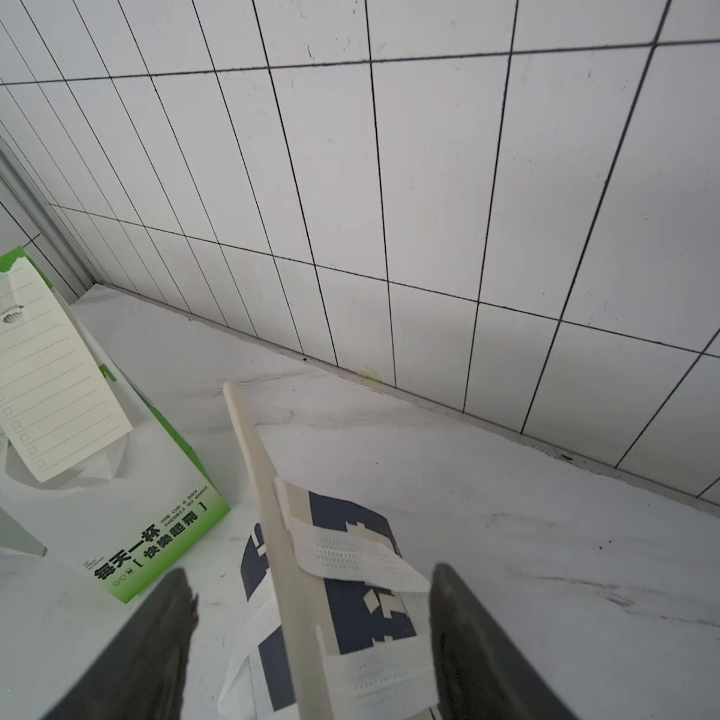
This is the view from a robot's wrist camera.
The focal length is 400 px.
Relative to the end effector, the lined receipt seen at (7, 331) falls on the left.
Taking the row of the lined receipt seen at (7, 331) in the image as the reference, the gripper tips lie below it.
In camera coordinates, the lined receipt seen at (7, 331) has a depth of 273mm.
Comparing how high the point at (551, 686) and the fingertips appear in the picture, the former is lower.
